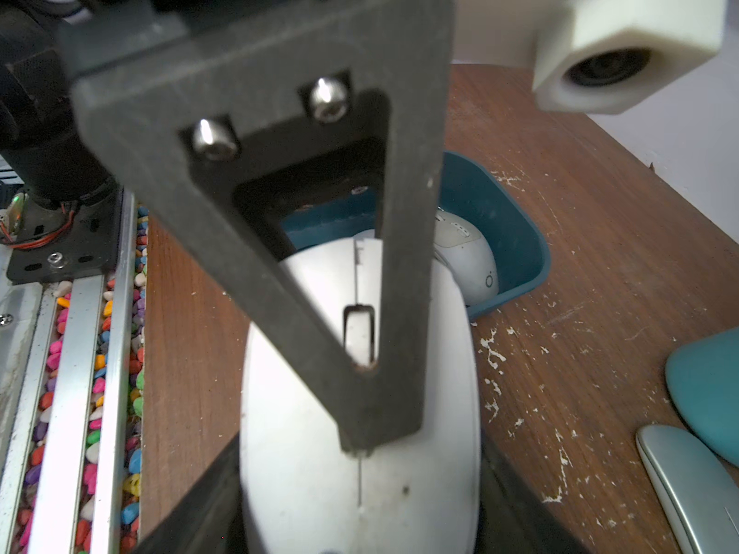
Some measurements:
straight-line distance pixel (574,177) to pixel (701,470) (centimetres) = 35
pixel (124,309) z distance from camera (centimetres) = 24
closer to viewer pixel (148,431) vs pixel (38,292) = pixel (148,431)
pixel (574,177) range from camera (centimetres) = 46
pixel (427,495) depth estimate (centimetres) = 7
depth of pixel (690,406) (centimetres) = 27
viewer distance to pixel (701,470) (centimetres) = 24
